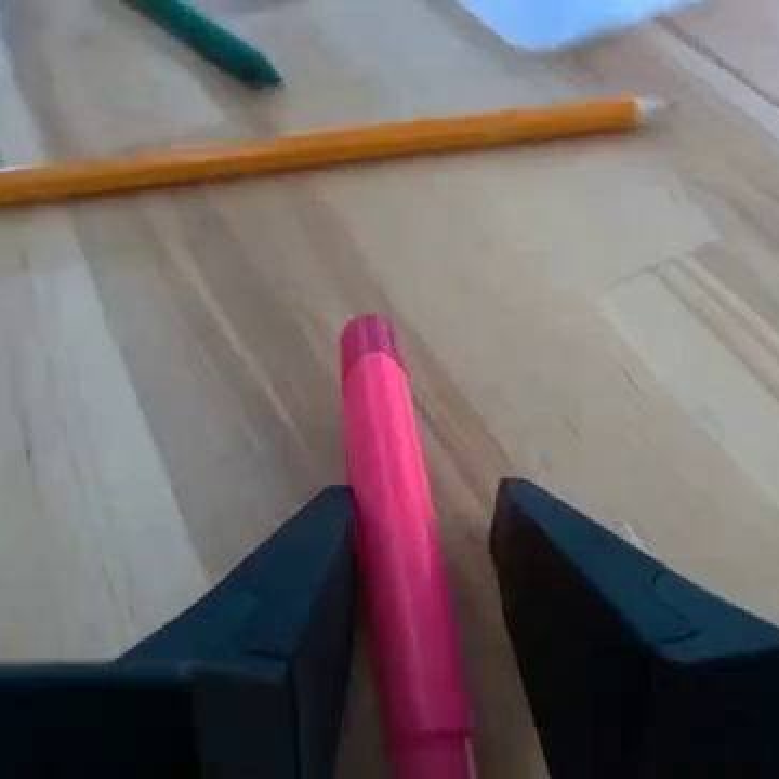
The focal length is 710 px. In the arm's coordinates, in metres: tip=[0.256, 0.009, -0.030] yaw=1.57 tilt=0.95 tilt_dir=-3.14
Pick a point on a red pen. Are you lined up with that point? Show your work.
Red pen: pixel (392, 464)
Going straight down, the gripper lands at: (425, 512)
Error right in the image: about -0.005 m
Error up in the image: about 0.002 m
Image right, in the arm's axes = (cos(yaw), sin(yaw)) = (cos(1.57), sin(1.57)) = (0.001, 1.000)
Image up, in the arm's axes = (-sin(yaw), cos(yaw)) = (-1.000, 0.001)
Move = error right * image right + error up * image up = -0.005 * (0.001, 1.000) + 0.002 * (-1.000, 0.001) = (-0.002, -0.005) m
Goal = tip + move = (0.256, 0.009) + (-0.002, -0.005) = (0.254, 0.004) m
Length of the move = sqrt((-0.002)^2 + (-0.005)^2) = 0.005 m
Lined up (within 0.02 m)? 0.005 < 0.02, so yes
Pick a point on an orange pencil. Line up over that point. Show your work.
Orange pencil: pixel (260, 156)
Going straight down, the gripper lands at: (425, 512)
Error right in the image: about -0.030 m
Error up in the image: about 0.072 m
Image right, in the arm's axes = (cos(yaw), sin(yaw)) = (cos(1.57), sin(1.57)) = (0.001, 1.000)
Image up, in the arm's axes = (-sin(yaw), cos(yaw)) = (-1.000, 0.001)
Move = error right * image right + error up * image up = -0.030 * (0.001, 1.000) + 0.072 * (-1.000, 0.001) = (-0.072, -0.030) m
Goal = tip + move = (0.256, 0.009) + (-0.072, -0.030) = (0.184, -0.021) m
Length of the move = sqrt((-0.072)^2 + (-0.030)^2) = 0.078 m
Lined up before the move (within 0.02 m)? 0.078 >= 0.02, so no
